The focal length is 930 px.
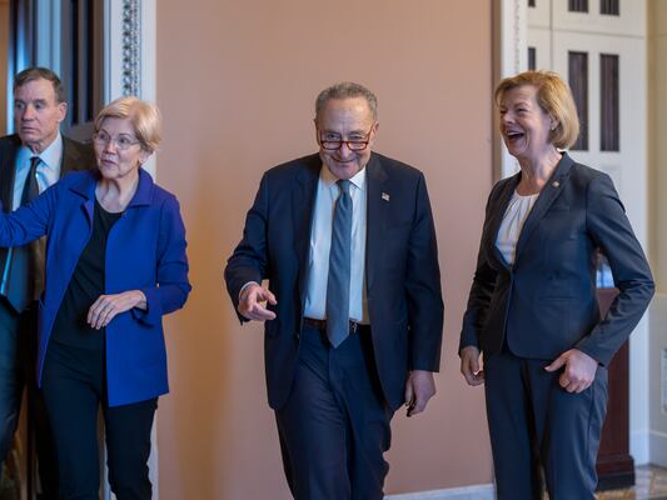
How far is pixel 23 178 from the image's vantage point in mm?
3384

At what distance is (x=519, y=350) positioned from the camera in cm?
268

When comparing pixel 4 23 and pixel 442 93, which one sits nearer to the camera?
pixel 442 93

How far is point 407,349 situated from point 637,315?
0.71 meters

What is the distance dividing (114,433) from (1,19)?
5.84 meters

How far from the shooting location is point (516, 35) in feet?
14.4

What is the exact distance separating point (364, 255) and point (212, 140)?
51.7 inches

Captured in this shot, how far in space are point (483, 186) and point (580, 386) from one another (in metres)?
2.00

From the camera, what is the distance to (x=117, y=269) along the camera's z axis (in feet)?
9.67

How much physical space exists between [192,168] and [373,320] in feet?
4.59

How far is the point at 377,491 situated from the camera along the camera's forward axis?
9.72 ft

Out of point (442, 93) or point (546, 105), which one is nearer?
point (546, 105)

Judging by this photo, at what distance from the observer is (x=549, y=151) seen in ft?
9.20

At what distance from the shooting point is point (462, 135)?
4.39m

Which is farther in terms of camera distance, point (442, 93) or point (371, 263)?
point (442, 93)

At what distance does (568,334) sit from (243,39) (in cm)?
204

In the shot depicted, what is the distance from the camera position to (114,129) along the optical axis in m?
2.96

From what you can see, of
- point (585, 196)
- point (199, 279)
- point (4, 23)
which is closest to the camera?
point (585, 196)

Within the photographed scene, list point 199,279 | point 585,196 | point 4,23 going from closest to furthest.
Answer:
1. point 585,196
2. point 199,279
3. point 4,23

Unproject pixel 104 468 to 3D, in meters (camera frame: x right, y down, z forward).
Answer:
(-0.92, 0.87, 3.73)

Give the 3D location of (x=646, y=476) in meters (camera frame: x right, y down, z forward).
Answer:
(1.73, 1.26, 5.18)

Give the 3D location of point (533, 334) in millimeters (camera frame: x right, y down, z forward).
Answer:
(571, 241, 2664)

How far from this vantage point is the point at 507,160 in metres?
4.39
